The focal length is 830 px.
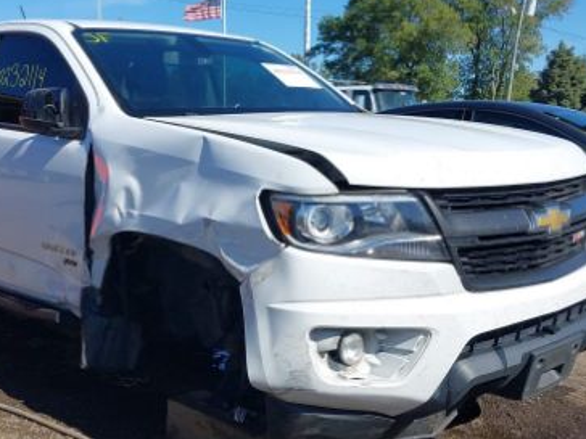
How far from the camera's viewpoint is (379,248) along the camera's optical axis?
9.57 feet

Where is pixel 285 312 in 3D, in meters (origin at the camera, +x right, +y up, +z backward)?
(-0.03, -0.32, -2.85)

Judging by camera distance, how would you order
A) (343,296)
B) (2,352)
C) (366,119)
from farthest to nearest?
(2,352)
(366,119)
(343,296)

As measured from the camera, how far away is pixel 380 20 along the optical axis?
60984 millimetres

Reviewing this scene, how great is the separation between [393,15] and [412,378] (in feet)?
198

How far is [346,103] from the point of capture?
474 cm

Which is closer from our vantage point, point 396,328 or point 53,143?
point 396,328

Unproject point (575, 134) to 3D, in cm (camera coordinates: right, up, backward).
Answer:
(211, 64, -649)

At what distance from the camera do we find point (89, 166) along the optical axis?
3.67 m

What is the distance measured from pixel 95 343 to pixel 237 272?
0.96 m

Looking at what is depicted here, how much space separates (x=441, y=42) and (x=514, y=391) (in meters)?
59.0

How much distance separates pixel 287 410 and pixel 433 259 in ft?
2.45

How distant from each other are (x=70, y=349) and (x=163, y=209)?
2.27 meters

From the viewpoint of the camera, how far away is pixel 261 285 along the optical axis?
2.91 meters

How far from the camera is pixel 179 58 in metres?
4.36

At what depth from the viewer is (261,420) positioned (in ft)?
10.4

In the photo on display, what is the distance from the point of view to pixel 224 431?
10.9 ft

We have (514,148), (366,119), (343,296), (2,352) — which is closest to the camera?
(343,296)

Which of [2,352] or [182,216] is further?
[2,352]

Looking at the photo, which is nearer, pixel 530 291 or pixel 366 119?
pixel 530 291

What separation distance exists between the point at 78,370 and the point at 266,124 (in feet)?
6.91

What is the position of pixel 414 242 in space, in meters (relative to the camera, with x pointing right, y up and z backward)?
(0.42, -0.08, -2.97)

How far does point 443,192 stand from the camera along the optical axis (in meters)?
3.05
